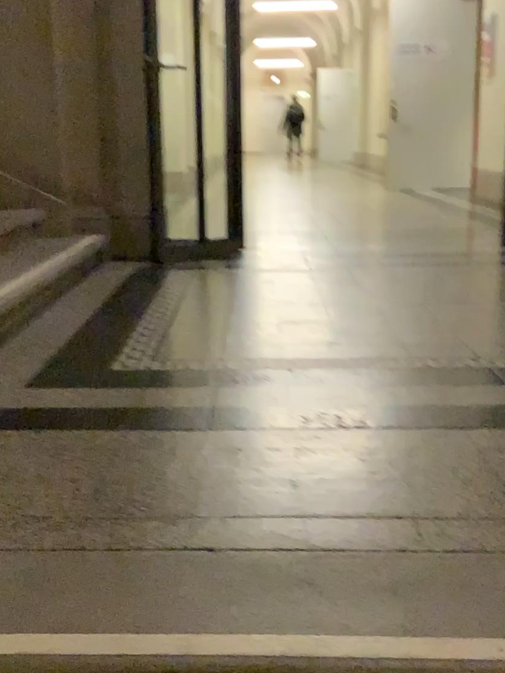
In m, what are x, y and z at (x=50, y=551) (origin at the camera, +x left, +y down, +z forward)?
(0.34, 0.36, 1.60)

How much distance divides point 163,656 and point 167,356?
5.97ft

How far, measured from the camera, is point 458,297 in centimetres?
393

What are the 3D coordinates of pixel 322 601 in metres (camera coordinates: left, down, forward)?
(-0.10, 0.39, 1.43)

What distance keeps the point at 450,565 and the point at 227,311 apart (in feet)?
7.59

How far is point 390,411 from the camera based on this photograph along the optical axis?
95.0 inches

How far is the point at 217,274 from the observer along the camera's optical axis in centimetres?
459

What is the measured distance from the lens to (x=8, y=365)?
297 cm

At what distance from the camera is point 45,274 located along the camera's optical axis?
4.01 m

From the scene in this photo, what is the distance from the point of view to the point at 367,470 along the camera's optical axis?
1.98 meters

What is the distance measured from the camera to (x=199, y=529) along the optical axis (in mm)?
1682

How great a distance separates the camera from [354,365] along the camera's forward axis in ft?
9.51

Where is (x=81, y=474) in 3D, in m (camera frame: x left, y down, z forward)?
(0.35, 0.28, 1.96)

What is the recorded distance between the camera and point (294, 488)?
1.88 meters
